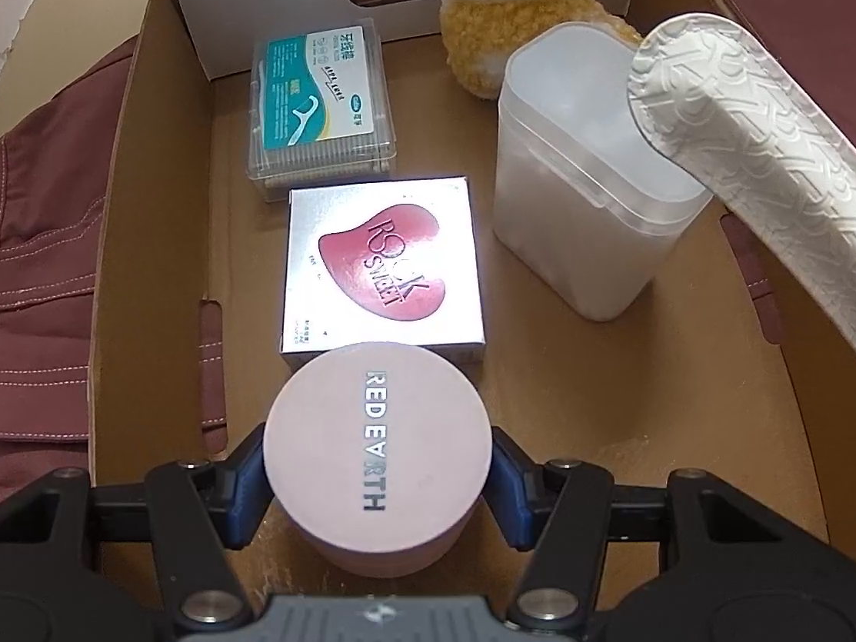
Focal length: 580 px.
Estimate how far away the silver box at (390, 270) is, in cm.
19.9
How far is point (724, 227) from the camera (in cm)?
20.8
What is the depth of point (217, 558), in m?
0.070
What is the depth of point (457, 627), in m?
0.055
